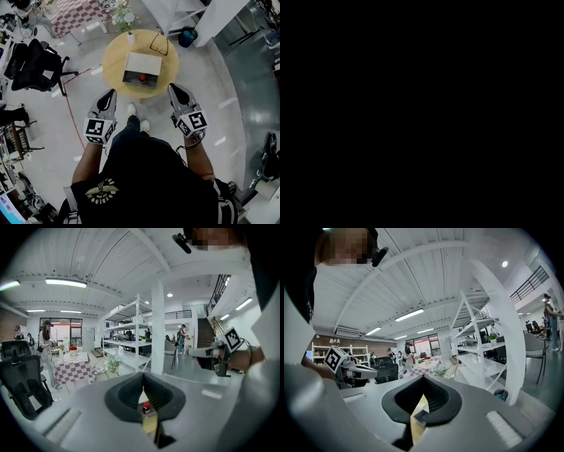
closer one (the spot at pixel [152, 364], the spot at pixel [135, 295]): spot at pixel [152, 364]
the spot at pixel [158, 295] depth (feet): 4.4
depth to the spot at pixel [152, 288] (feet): 4.6
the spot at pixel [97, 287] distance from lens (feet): 5.1
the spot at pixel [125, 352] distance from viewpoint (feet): 7.3
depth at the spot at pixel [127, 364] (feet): 4.5
